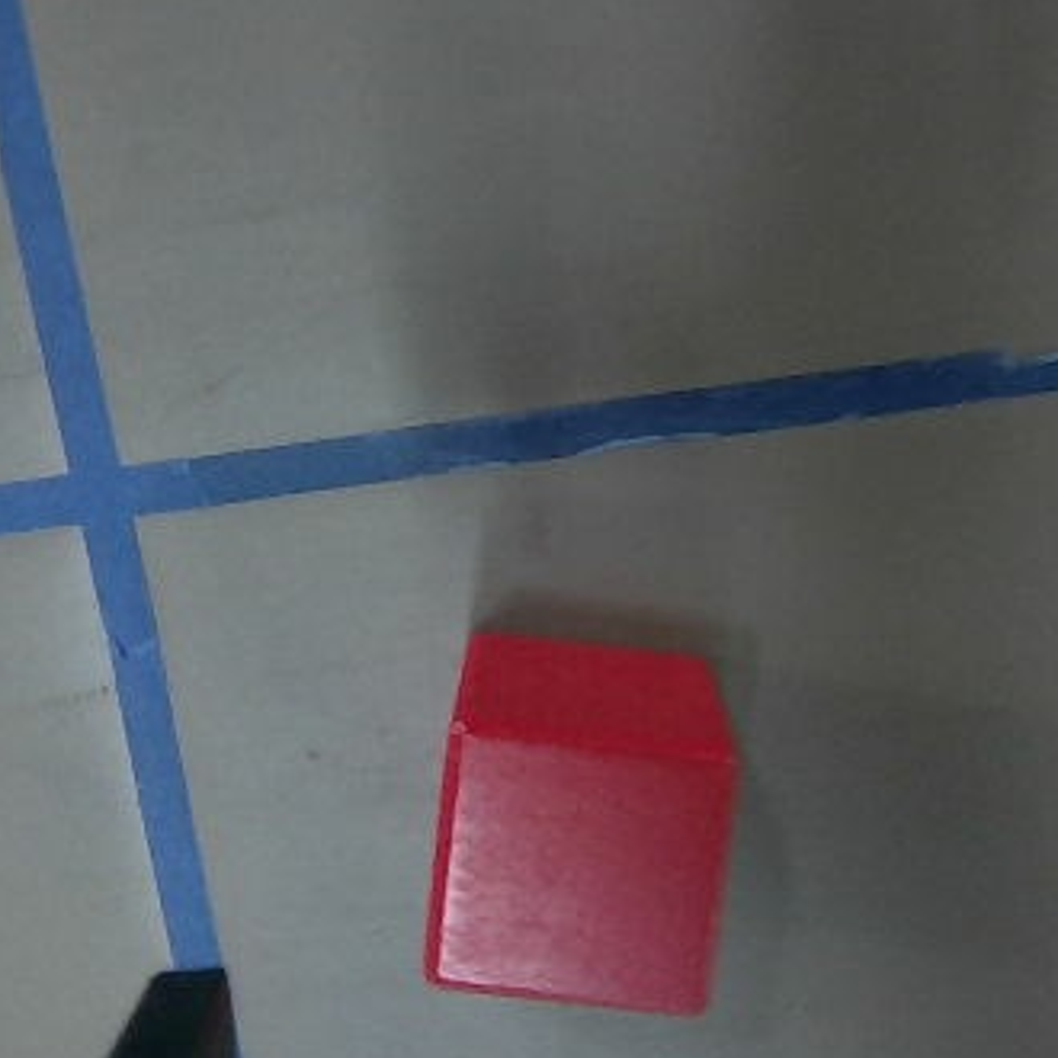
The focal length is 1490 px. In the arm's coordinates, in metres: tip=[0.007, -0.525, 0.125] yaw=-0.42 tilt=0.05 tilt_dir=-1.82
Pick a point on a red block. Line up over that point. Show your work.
Red block: pixel (591, 758)
Where the gripper would land: (631, 706)
Offset right in the image ≈ -0.007 m
Offset up in the image ≈ -0.004 m
Image right, in the arm's axes = (cos(yaw), sin(yaw)) = (cos(-0.42), sin(-0.42)) = (0.913, -0.408)
Image up, in the arm's axes = (-sin(yaw), cos(yaw)) = (0.408, 0.913)
Move = offset right × image right + offset up × image up = -0.007 × (0.913, -0.408) + (-0.004) × (0.408, 0.913) = (-0.008, -0.001) m
Goal = tip + move = (0.007, -0.525) + (-0.008, -0.001) = (-0.001, -0.526) m
Distance to move = √((-0.008)² + (-0.001)²) = 0.008 m
Lined up already (within 0.02 m)? 0.008 < 0.02, so yes
